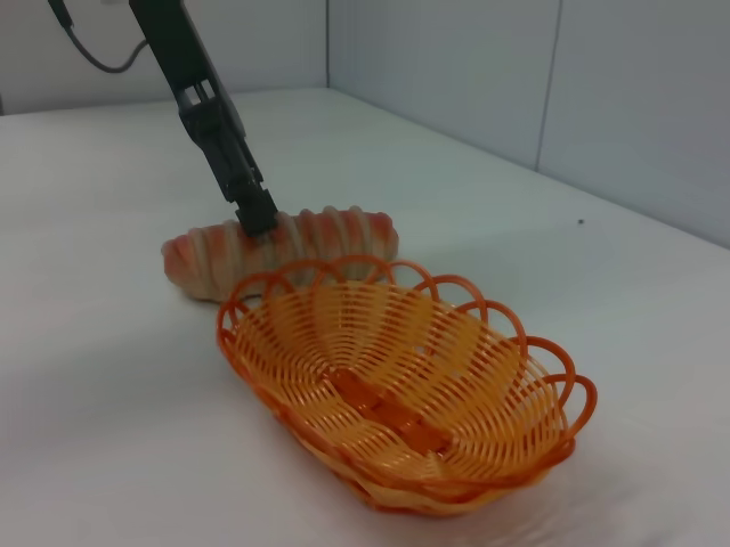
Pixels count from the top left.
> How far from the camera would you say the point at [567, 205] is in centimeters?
59.1 centimeters
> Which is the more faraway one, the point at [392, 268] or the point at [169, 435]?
the point at [392, 268]
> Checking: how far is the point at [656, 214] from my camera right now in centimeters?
56.9 centimeters
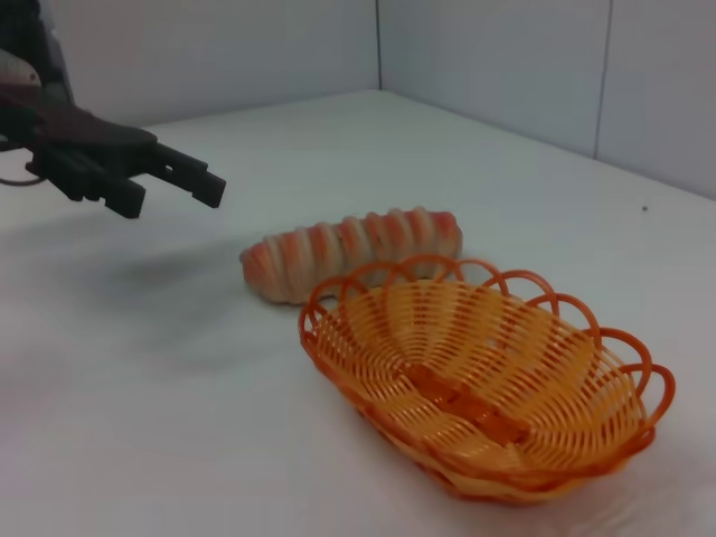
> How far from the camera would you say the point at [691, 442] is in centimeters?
30.3 centimeters
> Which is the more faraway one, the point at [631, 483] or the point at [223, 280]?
the point at [223, 280]
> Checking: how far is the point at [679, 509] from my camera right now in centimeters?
27.1 centimeters
